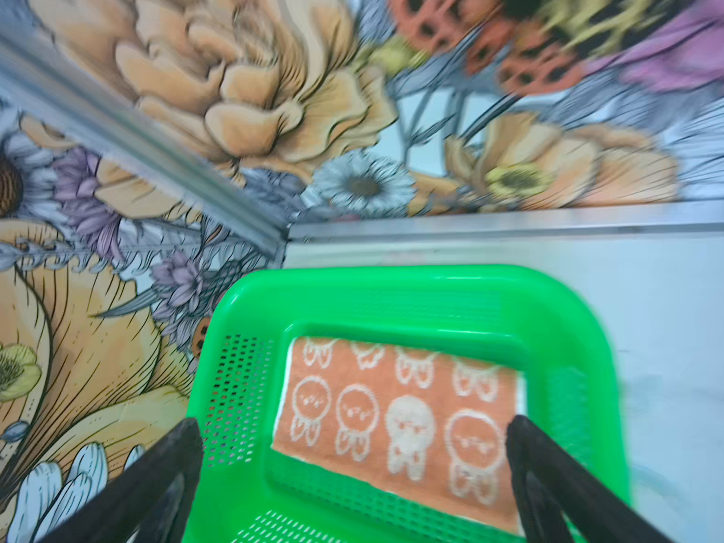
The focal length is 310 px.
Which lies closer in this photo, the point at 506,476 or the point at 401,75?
the point at 401,75

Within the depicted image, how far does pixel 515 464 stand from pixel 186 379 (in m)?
0.412

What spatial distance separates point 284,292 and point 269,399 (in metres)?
0.140

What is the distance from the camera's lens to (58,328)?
0.282 meters

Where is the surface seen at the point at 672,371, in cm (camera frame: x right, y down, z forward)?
(25.5, 7.6, 26.4)

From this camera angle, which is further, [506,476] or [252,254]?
[252,254]

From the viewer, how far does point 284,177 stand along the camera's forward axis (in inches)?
15.22

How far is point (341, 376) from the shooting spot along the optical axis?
0.357m

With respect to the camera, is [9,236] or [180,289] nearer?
[9,236]

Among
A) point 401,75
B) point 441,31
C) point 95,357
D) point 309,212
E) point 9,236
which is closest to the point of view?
point 441,31

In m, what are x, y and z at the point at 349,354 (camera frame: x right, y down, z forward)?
(-0.016, 0.087, 0.358)

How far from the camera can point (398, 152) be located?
308mm

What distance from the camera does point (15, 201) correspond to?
0.253 meters

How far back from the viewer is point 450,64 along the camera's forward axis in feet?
0.695

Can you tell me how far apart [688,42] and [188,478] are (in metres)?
0.309

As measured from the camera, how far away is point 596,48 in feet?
0.616

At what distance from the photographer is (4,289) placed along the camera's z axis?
250 mm

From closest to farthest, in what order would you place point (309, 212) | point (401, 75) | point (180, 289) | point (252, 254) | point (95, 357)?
point (401, 75) → point (95, 357) → point (180, 289) → point (309, 212) → point (252, 254)

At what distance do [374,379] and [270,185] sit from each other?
0.866 feet

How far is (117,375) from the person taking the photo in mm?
327

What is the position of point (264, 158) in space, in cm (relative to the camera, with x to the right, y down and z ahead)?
(-11.3, -12.3, 35.3)

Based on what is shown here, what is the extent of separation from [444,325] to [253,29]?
296 mm

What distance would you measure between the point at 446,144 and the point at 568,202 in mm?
163
